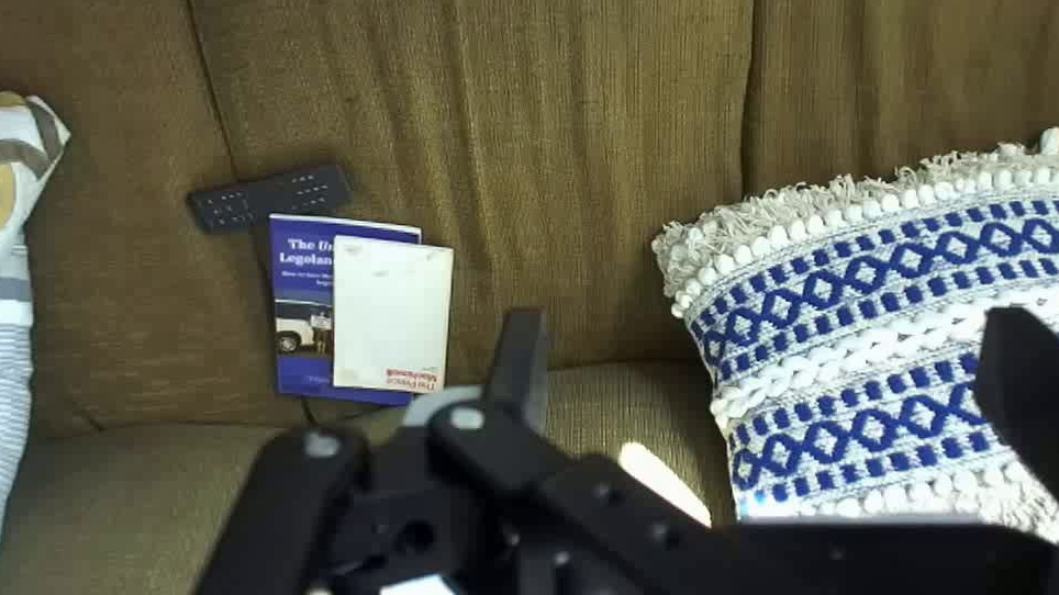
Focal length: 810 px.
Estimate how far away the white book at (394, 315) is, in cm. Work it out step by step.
True span ≈ 12.4 cm
Opposite edges: (335, 311), (447, 319)
Apparent span = √((447 − 335)² + (319 − 311)²) = 112 px
Depth = focal length × true span ÷ apparent span = 810 × 12.4 ÷ 112 = 89.7 cm
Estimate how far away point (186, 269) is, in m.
0.88
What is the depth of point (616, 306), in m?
0.91
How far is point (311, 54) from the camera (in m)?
0.78
